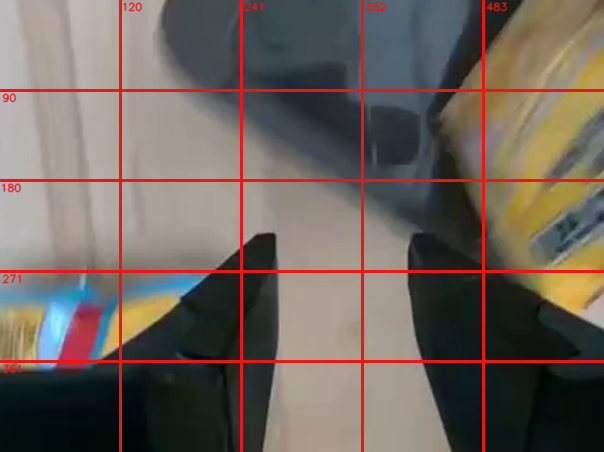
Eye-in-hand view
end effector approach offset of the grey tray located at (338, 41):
17.8 cm
